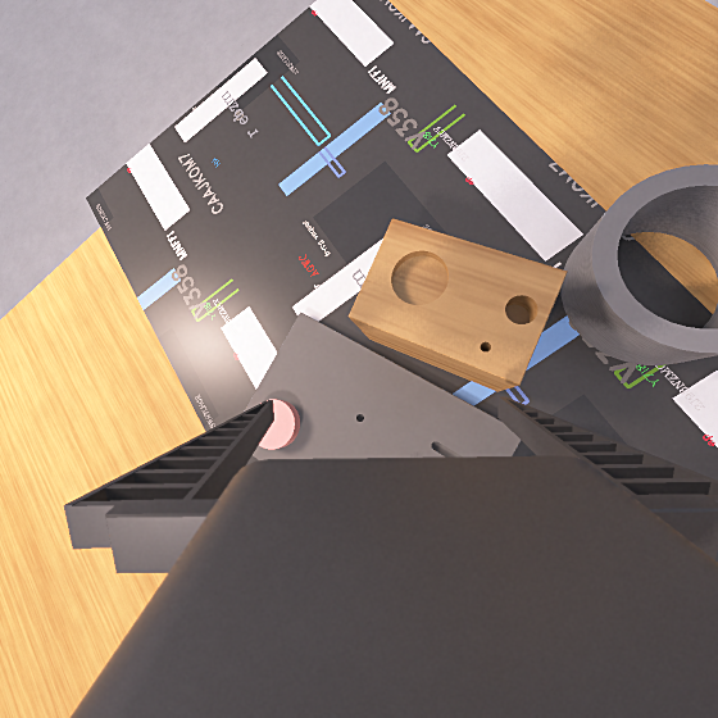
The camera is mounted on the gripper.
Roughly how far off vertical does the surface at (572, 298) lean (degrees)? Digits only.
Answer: 0
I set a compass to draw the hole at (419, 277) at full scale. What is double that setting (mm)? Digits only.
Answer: 31
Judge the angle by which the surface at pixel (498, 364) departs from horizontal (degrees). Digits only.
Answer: 0
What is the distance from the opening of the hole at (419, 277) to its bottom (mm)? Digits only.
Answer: 6
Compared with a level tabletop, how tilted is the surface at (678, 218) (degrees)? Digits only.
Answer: 90
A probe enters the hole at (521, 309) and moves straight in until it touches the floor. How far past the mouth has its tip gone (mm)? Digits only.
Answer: 16
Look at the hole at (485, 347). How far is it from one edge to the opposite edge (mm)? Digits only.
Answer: 5
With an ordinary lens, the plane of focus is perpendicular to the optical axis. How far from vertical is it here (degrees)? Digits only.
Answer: 75
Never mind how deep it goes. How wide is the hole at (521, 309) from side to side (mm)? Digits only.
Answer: 15
